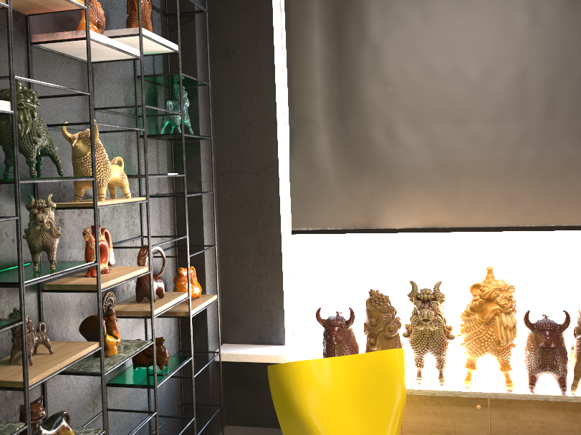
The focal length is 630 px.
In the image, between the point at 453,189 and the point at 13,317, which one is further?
the point at 453,189

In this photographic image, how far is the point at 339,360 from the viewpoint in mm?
2929

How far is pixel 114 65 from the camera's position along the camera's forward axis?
322cm

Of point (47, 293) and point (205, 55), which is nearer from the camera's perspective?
point (47, 293)

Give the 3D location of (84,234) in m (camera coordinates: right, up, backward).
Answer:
(-0.87, -0.07, -2.66)

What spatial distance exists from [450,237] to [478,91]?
99 centimetres

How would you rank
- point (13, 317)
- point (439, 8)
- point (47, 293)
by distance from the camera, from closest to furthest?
point (13, 317) < point (47, 293) < point (439, 8)

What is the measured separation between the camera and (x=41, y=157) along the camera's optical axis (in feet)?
7.65

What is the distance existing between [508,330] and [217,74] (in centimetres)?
239

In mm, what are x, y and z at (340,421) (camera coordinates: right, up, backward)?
(218, -893, -2841)

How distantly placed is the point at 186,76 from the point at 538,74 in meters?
2.10

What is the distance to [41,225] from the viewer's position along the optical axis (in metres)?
2.20

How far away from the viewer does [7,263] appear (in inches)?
92.9

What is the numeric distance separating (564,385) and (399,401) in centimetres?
101

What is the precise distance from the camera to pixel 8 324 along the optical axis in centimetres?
195

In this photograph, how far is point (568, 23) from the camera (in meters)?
3.77

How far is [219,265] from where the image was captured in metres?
4.31

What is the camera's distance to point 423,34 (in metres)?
3.93

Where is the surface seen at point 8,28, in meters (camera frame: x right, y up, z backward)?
(-0.89, 0.60, -1.94)

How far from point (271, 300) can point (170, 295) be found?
101 cm

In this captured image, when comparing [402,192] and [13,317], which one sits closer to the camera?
[13,317]

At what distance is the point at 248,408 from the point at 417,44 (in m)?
2.64

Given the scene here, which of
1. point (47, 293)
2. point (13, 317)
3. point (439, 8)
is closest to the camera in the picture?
point (13, 317)
